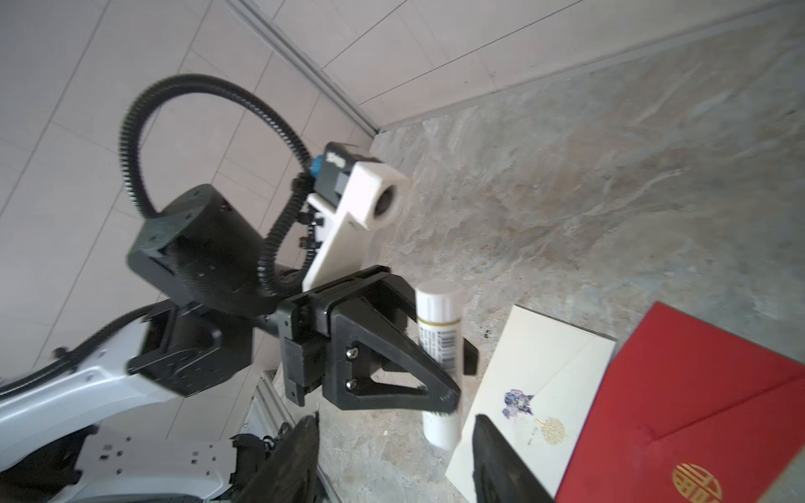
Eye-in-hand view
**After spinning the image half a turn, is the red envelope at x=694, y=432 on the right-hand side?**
no

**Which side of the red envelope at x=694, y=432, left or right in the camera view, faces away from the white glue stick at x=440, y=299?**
right

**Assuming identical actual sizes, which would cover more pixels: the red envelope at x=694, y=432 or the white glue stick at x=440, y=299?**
the white glue stick

